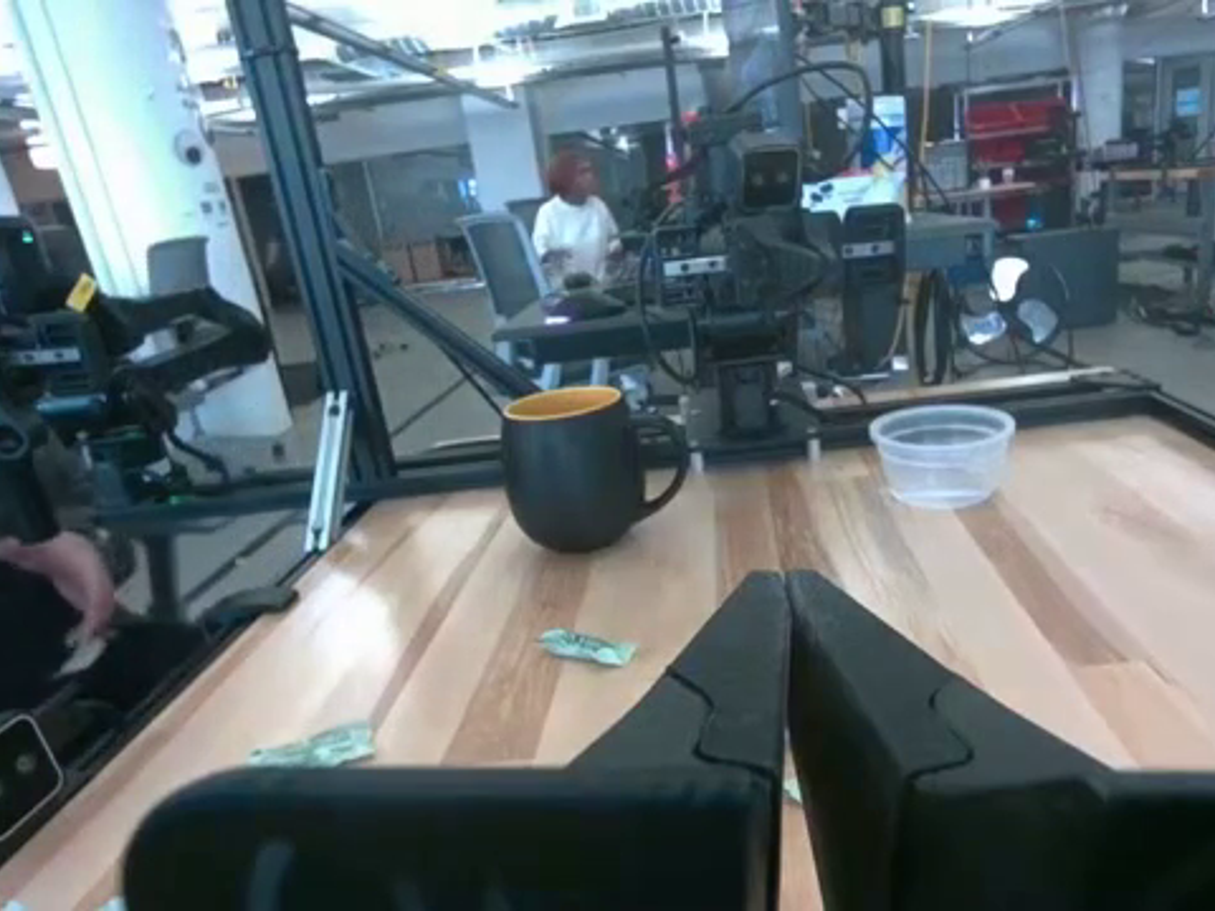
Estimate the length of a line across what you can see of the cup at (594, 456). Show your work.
Actual size ≈ 12.3 cm
Edges: (594, 388), (594, 547)
Size in pixels = 547 - 388 = 159 px
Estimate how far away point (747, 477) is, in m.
0.725
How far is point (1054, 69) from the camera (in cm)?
382.2
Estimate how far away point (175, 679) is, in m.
0.488
